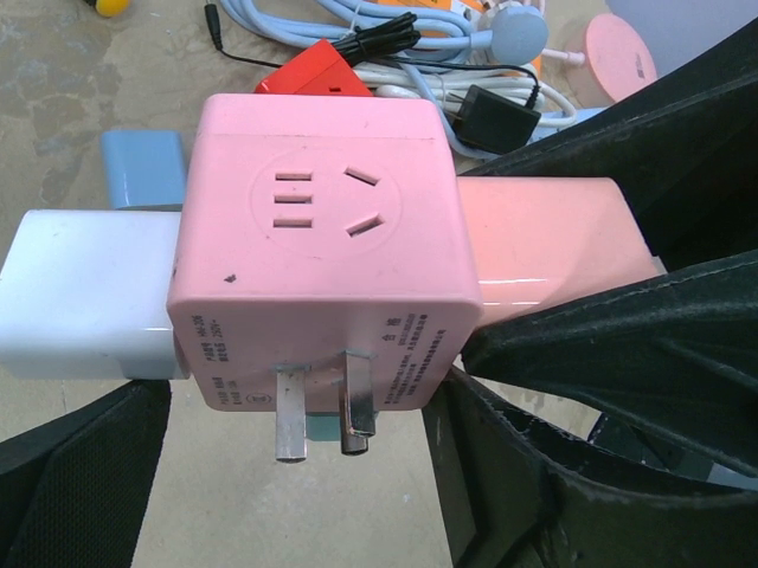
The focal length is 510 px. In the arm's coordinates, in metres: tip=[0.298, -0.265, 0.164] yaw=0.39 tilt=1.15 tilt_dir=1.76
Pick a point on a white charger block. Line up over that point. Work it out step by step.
White charger block: pixel (76, 318)
Going straight down, the gripper lands at: (302, 371)
Gap right in the picture ≈ -0.060 m
Gap up in the picture ≈ 0.005 m
Picture right, in the arm's axes = (cos(yaw), sin(yaw)) = (cos(0.39), sin(0.39)) = (0.925, 0.380)
Picture up, in the arm's axes = (-sin(yaw), cos(yaw)) = (-0.380, 0.925)
Move = gap right × picture right + gap up × picture up = -0.060 × (0.925, 0.380) + 0.005 × (-0.380, 0.925) = (-0.057, -0.018) m
Target = tip + move = (0.298, -0.265) + (-0.057, -0.018) = (0.241, -0.283) m
Distance to move = √((-0.057)² + (-0.018)²) = 0.060 m
Lined up before moving (within 0.02 m)? 0.060 ≥ 0.02, so no
